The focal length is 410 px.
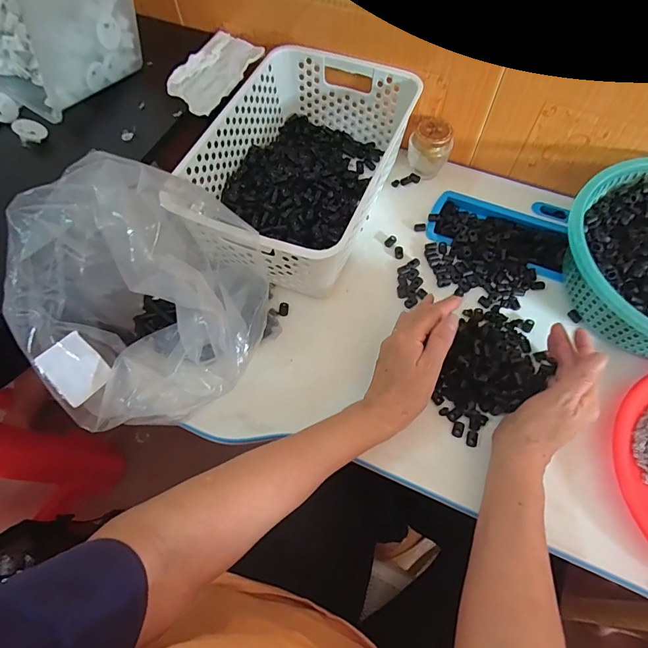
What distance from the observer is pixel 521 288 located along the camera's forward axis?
0.50m

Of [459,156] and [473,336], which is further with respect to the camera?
[459,156]

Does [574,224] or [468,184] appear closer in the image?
[574,224]

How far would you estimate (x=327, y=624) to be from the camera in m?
0.39

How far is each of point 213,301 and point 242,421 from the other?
14.7 cm

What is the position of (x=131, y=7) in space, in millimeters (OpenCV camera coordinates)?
(-250, -411, 535)

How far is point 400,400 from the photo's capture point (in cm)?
37.6

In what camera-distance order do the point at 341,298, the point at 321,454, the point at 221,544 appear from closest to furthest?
1. the point at 221,544
2. the point at 321,454
3. the point at 341,298

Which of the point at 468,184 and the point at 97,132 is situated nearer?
the point at 97,132

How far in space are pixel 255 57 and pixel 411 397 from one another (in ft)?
1.63

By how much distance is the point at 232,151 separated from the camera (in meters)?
0.54

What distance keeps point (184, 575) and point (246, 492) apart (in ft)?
0.23

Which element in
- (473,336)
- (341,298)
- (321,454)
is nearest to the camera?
(321,454)

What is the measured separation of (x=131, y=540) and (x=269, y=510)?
0.10m

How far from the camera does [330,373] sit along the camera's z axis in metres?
0.46

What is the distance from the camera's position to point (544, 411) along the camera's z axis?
36.2cm

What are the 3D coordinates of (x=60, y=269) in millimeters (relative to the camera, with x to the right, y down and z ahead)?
(-253, -53, 395)

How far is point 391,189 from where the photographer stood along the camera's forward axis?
596 mm

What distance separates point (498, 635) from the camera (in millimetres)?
294

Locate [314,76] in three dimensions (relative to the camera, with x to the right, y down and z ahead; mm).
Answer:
(-14, -355, 591)

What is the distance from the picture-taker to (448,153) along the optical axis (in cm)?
57.0

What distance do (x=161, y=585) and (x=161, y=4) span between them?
29.21 inches

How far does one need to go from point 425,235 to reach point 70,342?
430 millimetres
